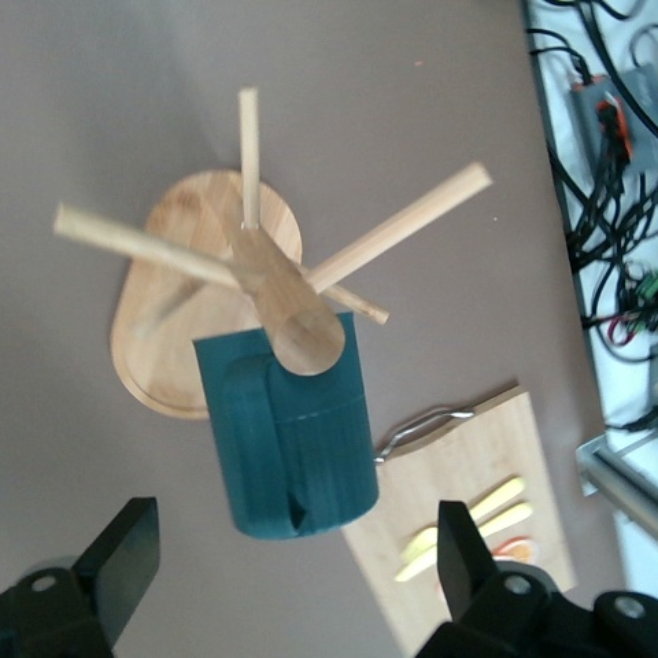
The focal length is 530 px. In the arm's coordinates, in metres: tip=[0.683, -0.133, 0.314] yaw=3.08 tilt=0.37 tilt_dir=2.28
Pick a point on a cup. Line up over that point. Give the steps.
Cup: pixel (291, 432)
Spot straight below the gripper: (268, 444)
Gap right in the picture ≈ 0.010 m
Gap up in the picture ≈ 0.004 m
Picture right, in the arm's axes = (cos(yaw), sin(yaw)) = (cos(3.08), sin(3.08)) = (-0.998, 0.062)
Picture up, in the arm's axes = (-sin(yaw), cos(yaw)) = (-0.062, -0.998)
Move = gap right × picture right + gap up × picture up = 0.010 × (-0.998, 0.062) + 0.004 × (-0.062, -0.998) = (-0.010, -0.003) m
Target = tip + move = (0.683, -0.133) + (-0.010, -0.003) = (0.673, -0.136) m
Distance to move = √((-0.010)² + (-0.003)²) = 0.010 m
Lined up already (within 0.02 m)? 0.010 < 0.02, so yes
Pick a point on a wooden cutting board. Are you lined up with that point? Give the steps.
Wooden cutting board: pixel (470, 455)
Spot straight below the gripper: (268, 444)
Gap right in the picture ≈ 0.247 m
Gap up in the picture ≈ -0.208 m
Picture right, in the arm's axes = (cos(yaw), sin(yaw)) = (cos(3.08), sin(3.08)) = (-0.998, 0.062)
Picture up, in the arm's axes = (-sin(yaw), cos(yaw)) = (-0.062, -0.998)
Move = gap right × picture right + gap up × picture up = 0.247 × (-0.998, 0.062) + (-0.208) × (-0.062, -0.998) = (-0.234, 0.223) m
Target = tip + move = (0.683, -0.133) + (-0.234, 0.223) = (0.449, 0.090) m
Distance to move = √((-0.234)² + 0.223²) = 0.323 m
Lined up (within 0.02 m)? 0.323 ≥ 0.02, so no
